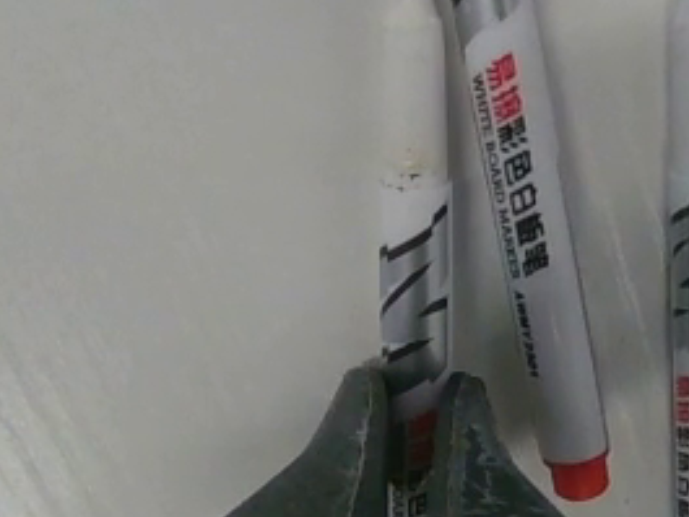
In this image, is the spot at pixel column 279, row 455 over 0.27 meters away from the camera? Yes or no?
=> No.
